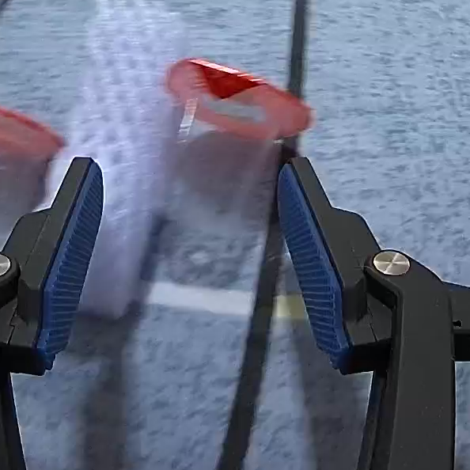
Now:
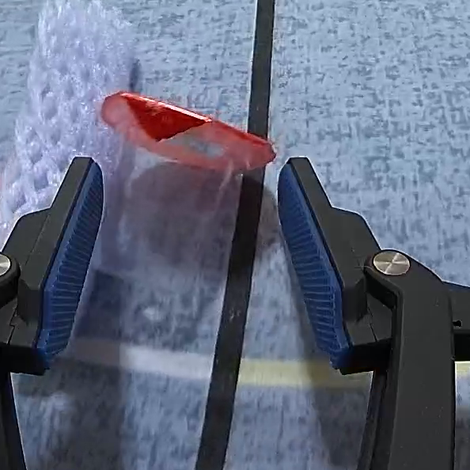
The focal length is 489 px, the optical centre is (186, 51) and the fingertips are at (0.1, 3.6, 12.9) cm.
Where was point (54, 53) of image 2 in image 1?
[108, 40]
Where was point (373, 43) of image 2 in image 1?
[393, 38]
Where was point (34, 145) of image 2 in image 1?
[85, 125]
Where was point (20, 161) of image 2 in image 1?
[74, 138]
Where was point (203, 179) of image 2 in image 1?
[244, 146]
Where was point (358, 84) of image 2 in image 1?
[380, 70]
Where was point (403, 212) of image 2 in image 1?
[417, 176]
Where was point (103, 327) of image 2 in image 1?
[155, 269]
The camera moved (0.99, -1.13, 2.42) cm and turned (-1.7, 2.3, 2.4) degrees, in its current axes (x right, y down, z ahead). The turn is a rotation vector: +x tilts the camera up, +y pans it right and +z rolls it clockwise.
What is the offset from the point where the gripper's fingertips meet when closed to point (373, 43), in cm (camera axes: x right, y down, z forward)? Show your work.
Match in image 1: (393, 38)
Lens distortion: too large to triangulate
Depth ≈ 15.9 cm
Right of the camera ≈ 6.4 cm
Down from the camera ≈ -0.3 cm
Offset = (right, down, depth) - fingertips = (6.4, -0.3, 15.9) - (0.1, 3.6, 12.9) = (6.3, -3.9, 3.0) cm
Would the fingertips close on that exact spot? no
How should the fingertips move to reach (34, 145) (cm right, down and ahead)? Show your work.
Match in image 1: (85, 125)
Lens distortion: too large to triangulate
Depth ≈ 12.7 cm
Right of the camera ≈ -4.2 cm
Down from the camera ≈ 2.6 cm
Offset = (right, down, depth) - fingertips = (-4.2, 2.6, 12.7) - (0.1, 3.6, 12.9) = (-4.3, -1.0, -0.2) cm
Would the fingertips close on that exact spot? maybe
